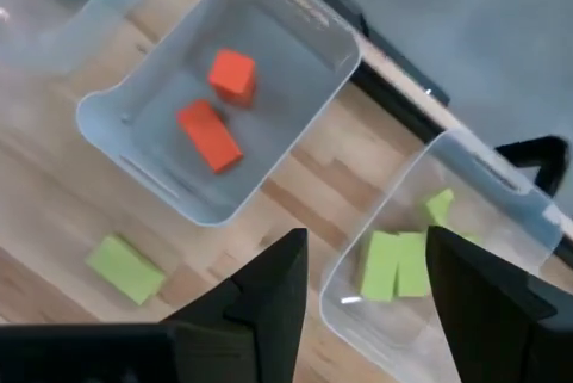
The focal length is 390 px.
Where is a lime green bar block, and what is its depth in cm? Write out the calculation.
Pixel: (116, 260)
Edge pixels: (99, 247), (155, 293)
Size in the image = √((155 − 99)² + (293 − 247)²) = 72 px
Physical size ≈ 6.4 cm
Depth = focal length × physical size / size in the image = 390 × 6.4 / 72 = 34.7 cm
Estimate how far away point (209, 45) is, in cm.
38.3
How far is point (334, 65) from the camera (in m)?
0.379
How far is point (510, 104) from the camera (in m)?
1.387
